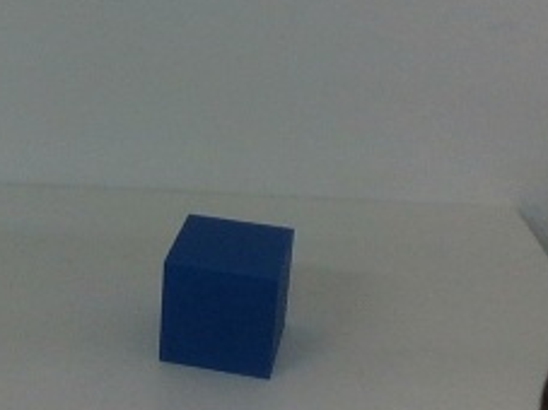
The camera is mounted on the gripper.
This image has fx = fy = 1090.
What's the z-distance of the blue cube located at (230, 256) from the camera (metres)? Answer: Roughly 0.469 m.
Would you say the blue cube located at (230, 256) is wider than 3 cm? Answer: Yes
